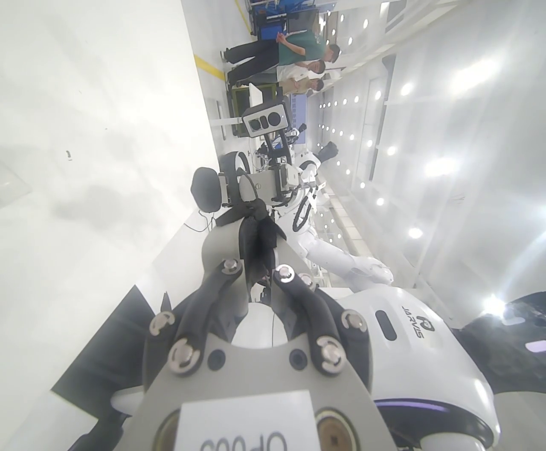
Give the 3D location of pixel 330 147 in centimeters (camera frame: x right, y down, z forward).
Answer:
(86.1, -96.5, 241.3)

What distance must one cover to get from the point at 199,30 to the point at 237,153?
131.5 cm

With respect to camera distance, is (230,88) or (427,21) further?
(427,21)

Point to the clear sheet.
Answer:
(10, 185)

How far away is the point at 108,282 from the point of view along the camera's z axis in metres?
0.285

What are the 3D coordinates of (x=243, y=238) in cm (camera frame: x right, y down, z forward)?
(-1.1, 0.9, 11.5)

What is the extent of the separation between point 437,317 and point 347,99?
7572mm

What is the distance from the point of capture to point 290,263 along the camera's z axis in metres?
0.100

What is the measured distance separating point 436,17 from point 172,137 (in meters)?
6.550

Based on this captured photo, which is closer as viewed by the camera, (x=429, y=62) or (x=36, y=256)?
(x=36, y=256)

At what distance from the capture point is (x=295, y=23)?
174.60 inches

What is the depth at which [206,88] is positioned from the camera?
7.165ft

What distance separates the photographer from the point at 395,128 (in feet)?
16.503

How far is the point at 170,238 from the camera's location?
432 mm

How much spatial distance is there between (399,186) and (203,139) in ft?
18.811

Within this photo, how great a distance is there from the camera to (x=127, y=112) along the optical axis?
1.084 feet

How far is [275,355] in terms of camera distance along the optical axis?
0.060 metres

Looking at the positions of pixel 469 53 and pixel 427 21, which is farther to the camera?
pixel 427 21
